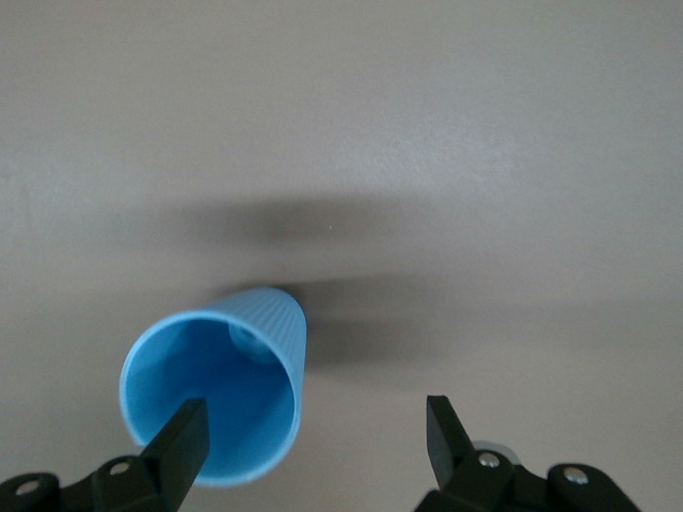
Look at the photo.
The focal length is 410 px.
Determine the distance from the spot at x=297, y=44 to the spot at x=126, y=494. Give it in mm.

249 mm.

In the actual world, the spot at x=243, y=323 is how far from the spot at x=29, y=464 in mm?

275 mm.

Which is closer to where the photo was taken from, the spot at x=430, y=329 or the spot at x=260, y=450?

The spot at x=260, y=450.

